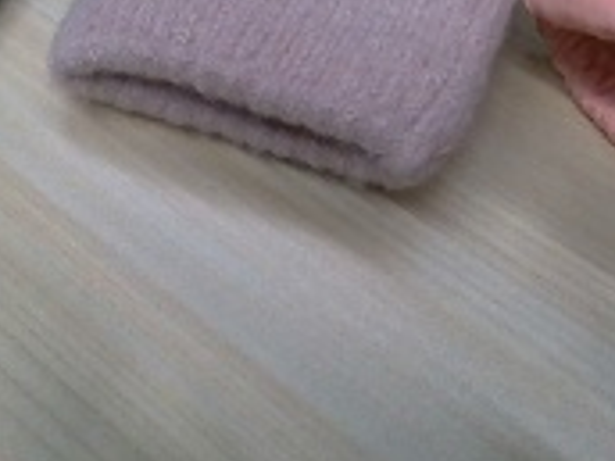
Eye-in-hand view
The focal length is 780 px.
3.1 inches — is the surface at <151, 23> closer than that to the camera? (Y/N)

N.

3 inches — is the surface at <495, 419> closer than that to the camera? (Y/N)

N.

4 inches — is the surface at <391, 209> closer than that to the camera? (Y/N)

N.

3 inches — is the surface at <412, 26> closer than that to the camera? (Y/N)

N.

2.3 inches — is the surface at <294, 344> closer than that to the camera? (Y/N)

N.

